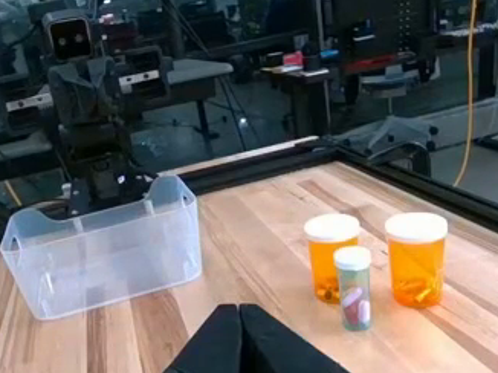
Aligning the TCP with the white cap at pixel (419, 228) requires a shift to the right.
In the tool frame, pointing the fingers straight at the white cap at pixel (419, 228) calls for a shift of 0.159 m to the right and 0.071 m down.
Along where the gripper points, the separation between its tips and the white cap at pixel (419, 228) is 0.263 m.
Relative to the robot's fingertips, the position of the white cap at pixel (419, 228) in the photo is higher.
